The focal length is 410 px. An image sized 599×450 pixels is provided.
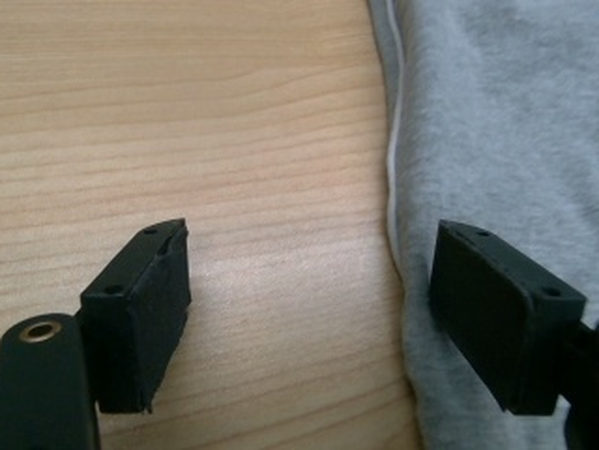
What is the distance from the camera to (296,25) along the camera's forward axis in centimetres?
17.1

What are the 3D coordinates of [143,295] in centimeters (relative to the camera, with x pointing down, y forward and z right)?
(1.2, 6.6, -2.6)

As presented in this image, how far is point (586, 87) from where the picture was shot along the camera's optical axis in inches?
6.29

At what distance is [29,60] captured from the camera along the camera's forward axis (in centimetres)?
14.2

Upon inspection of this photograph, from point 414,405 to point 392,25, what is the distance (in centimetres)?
14.5

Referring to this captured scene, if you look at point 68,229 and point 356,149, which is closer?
point 68,229

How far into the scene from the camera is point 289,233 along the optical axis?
12.0 centimetres

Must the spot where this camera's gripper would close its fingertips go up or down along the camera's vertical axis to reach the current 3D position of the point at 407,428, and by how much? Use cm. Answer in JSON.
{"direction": "down", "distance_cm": 3.9}

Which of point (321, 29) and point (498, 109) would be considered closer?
point (498, 109)

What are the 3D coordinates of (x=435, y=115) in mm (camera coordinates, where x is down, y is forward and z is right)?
(-37, 139, 45)

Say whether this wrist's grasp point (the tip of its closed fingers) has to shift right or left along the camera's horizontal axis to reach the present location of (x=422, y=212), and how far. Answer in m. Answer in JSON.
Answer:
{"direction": "right", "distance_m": 0.034}

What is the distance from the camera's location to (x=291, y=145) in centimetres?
13.7

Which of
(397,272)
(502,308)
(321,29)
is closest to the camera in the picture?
(502,308)

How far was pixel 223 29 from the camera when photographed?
16.4 cm

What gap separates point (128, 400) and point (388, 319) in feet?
0.23

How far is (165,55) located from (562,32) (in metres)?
0.15

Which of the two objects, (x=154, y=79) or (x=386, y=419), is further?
(x=154, y=79)

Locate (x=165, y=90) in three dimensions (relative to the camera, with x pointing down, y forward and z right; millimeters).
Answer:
(-48, 143, -48)

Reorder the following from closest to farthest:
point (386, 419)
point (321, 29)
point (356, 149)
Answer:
point (386, 419) → point (356, 149) → point (321, 29)

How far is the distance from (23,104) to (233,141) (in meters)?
0.07

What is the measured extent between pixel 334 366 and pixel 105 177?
0.09 m

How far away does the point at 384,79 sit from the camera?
0.16 meters

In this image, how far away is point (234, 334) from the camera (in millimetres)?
103

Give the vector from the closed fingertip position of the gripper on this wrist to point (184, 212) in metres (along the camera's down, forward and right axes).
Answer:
(-0.011, 0.005, -0.036)

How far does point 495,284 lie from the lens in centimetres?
7.5

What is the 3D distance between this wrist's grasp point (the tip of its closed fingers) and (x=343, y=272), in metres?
0.01

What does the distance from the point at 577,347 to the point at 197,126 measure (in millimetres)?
117
